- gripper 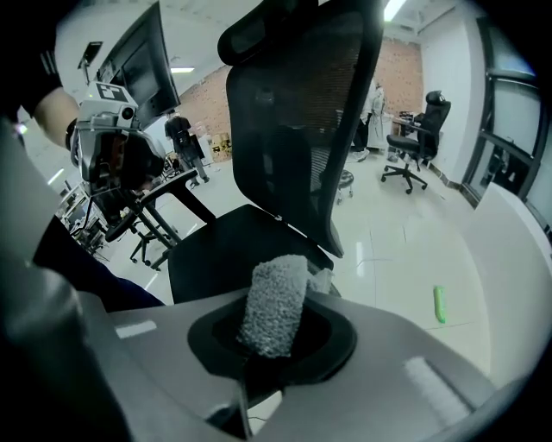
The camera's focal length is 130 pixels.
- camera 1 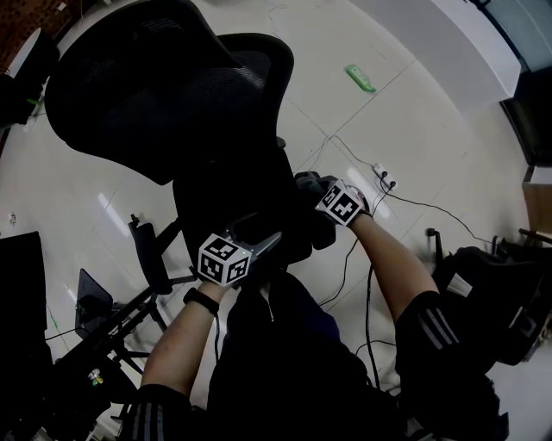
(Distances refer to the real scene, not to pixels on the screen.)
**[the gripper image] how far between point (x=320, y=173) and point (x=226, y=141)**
408.5 centimetres

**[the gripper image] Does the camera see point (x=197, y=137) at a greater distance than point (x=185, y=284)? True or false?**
true

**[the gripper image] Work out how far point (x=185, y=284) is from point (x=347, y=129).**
Approximately 57.9 centimetres.

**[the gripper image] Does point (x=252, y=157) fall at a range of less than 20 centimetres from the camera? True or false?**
false

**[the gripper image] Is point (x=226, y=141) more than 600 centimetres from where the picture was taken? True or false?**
false

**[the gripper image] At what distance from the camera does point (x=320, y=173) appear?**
Roughly 21.3 centimetres.

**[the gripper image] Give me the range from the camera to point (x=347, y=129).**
I'd estimate 14.6 centimetres.

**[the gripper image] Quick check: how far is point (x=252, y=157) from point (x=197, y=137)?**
The distance is about 450.6 centimetres.

